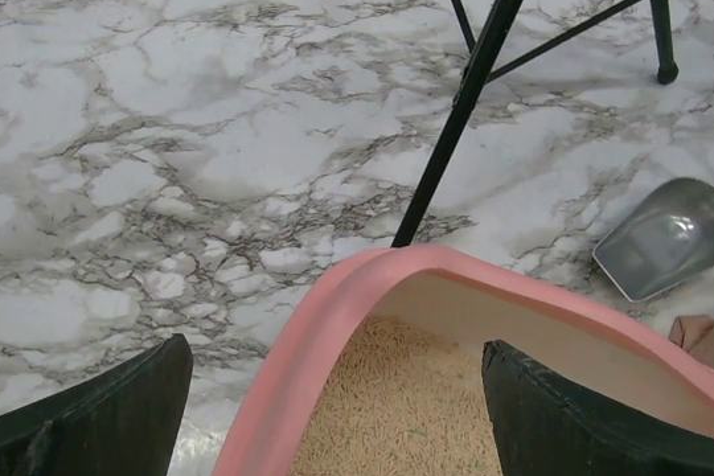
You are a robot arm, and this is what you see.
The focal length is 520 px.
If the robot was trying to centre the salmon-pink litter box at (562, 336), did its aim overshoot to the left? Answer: yes
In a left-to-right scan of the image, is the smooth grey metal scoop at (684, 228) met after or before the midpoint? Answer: after
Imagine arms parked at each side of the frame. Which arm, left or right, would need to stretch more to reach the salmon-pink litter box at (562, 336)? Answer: left
